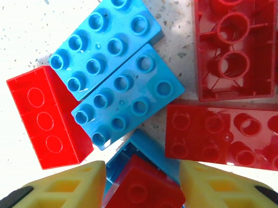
Question: Find the offset of the red brick located at (141, 190) from the fingertip point, expressed in the gripper frame. [centimeters]
Answer: 0.0 to the left, 0.0 down and 1.3 back

